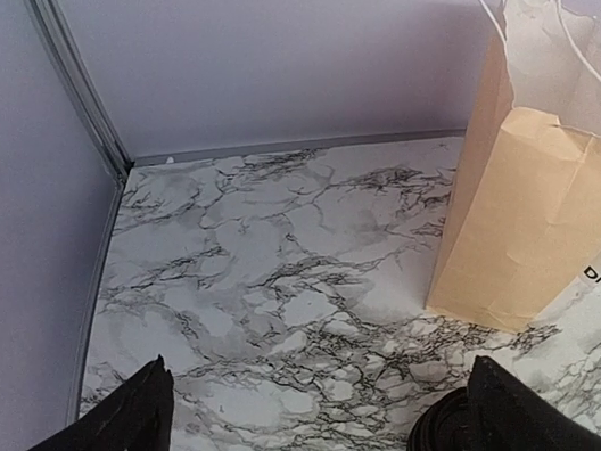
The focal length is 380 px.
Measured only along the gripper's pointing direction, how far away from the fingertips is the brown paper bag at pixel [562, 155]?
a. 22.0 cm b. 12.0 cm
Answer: b.
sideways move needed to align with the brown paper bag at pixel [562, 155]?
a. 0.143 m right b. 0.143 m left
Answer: a.
